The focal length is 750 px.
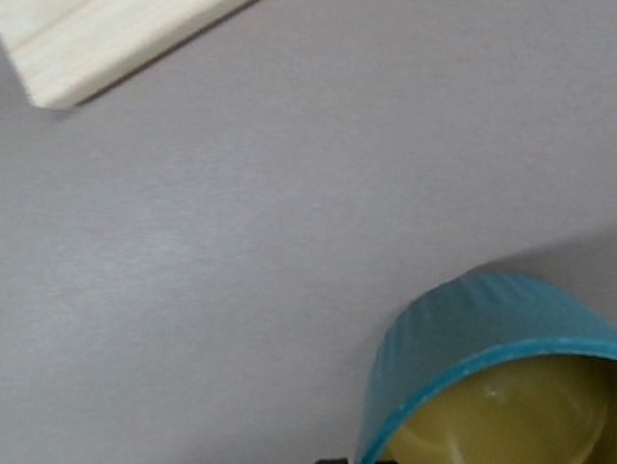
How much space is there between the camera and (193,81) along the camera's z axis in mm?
248

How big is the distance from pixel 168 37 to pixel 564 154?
0.415 feet

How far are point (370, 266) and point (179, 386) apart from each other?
0.274 feet

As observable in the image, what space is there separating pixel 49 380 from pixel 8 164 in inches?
3.14

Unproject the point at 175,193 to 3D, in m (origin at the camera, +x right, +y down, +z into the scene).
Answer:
(-0.044, -0.013, 0.257)

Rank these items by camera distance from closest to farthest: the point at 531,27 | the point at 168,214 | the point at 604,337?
the point at 604,337 < the point at 531,27 < the point at 168,214

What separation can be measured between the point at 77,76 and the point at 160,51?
2.7 centimetres

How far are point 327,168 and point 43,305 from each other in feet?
0.396

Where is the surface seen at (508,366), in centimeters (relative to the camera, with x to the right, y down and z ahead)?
(6.0, 4.0, 21.6)

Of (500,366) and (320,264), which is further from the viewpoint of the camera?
(320,264)

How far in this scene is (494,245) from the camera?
0.732 feet

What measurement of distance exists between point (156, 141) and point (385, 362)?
0.115 meters

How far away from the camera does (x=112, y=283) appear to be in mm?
272

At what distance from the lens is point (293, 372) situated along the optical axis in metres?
0.253

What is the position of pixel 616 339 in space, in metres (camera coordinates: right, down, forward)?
(0.057, 0.020, 0.132)

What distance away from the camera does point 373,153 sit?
23.1 centimetres

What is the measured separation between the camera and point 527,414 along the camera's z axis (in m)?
0.216

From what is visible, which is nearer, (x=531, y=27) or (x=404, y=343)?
(x=404, y=343)

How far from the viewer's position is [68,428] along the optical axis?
289 mm

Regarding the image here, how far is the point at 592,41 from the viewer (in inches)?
8.04

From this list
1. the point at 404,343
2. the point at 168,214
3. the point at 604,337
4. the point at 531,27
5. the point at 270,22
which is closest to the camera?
the point at 604,337

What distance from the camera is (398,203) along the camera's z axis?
0.231 metres

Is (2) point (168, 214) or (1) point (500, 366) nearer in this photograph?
(1) point (500, 366)
